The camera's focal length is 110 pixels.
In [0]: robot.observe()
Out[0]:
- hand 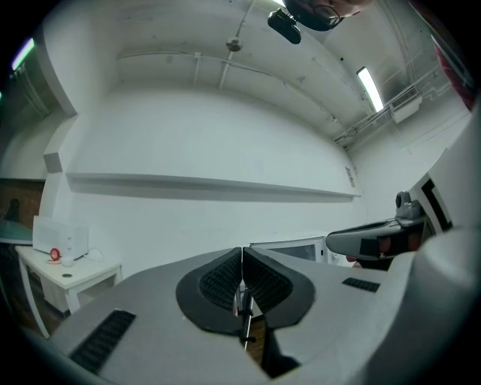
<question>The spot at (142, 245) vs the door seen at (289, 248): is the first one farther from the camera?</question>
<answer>yes</answer>
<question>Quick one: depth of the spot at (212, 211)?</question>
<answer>0.99 metres</answer>
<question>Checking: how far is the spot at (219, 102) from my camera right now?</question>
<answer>1.26 metres</answer>
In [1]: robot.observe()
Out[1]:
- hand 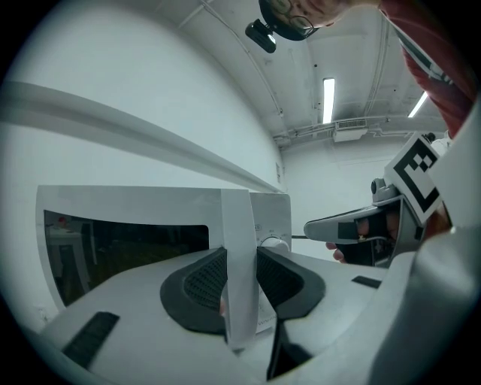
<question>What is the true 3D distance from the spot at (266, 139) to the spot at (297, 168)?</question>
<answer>1.56 metres</answer>
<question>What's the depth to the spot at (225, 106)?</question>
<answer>1.18 metres</answer>
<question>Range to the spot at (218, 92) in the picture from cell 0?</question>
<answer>1.32 metres</answer>
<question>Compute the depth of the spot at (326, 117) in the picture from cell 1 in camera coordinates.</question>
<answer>1.80 metres</answer>
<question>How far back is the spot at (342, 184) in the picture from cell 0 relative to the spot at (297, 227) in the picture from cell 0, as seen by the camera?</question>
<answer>0.56 metres</answer>
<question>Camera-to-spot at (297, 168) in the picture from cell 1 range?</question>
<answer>3.39 metres</answer>
